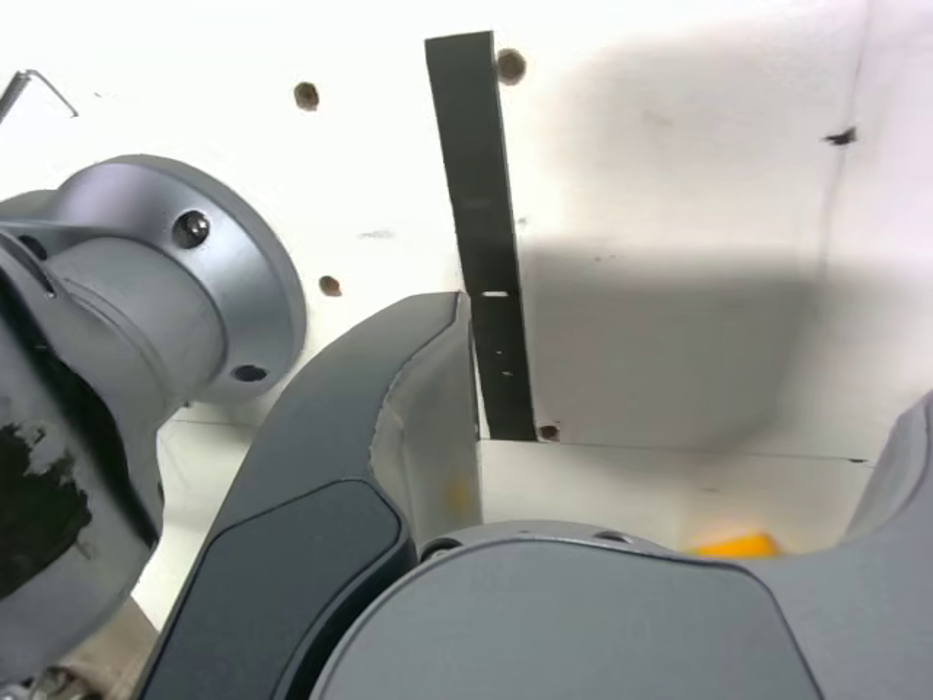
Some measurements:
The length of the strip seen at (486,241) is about 14.8 centimetres.
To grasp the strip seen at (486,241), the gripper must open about 1.9 centimetres.
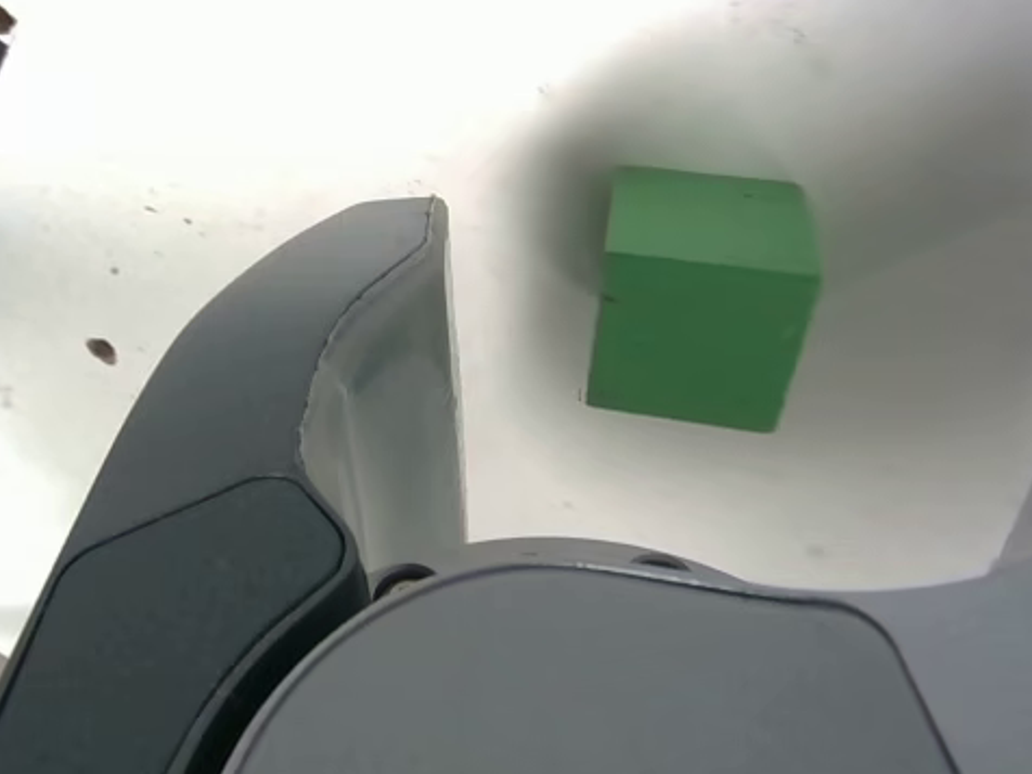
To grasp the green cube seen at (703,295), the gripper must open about 4.0 centimetres.
